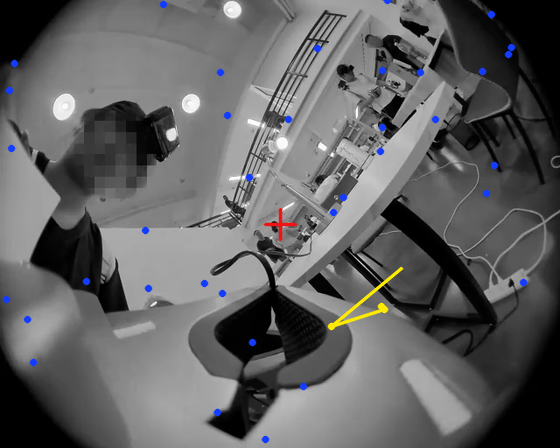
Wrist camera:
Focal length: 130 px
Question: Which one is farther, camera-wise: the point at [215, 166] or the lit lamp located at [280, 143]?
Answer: The point at [215, 166].

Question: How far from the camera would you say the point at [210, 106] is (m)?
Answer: 3.40 m.

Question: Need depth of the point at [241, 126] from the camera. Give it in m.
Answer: 4.80 m.

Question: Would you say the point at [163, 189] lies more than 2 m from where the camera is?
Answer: Yes.

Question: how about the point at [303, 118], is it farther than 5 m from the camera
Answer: No.

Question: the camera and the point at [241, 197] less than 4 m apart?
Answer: No.

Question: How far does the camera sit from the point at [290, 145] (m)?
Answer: 3.02 m.

